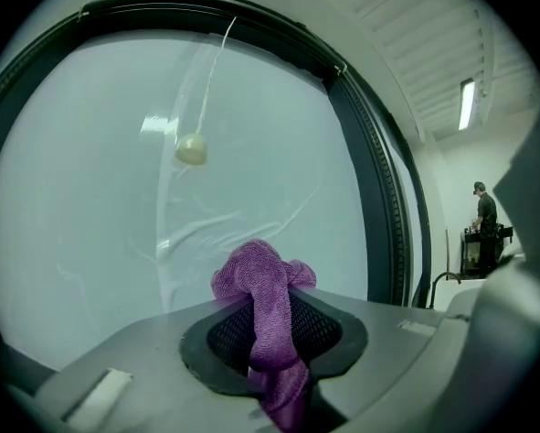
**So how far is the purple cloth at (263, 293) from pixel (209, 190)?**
approx. 11.4 cm

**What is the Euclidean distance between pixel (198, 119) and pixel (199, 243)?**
approx. 15.6 cm

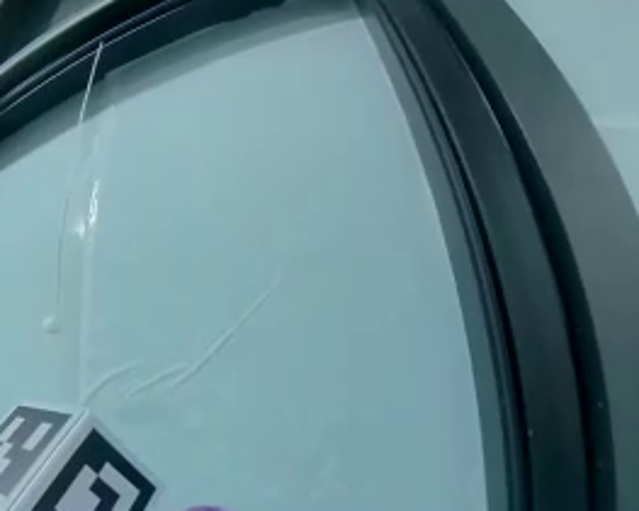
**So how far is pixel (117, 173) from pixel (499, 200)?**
approx. 43.1 cm

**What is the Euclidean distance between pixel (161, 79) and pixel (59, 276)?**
approx. 32.4 cm

